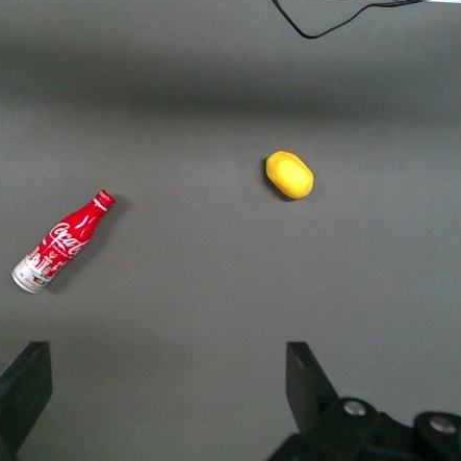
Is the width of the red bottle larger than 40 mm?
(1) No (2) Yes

(2) Yes

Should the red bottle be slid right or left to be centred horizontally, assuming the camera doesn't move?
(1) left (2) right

(2) right

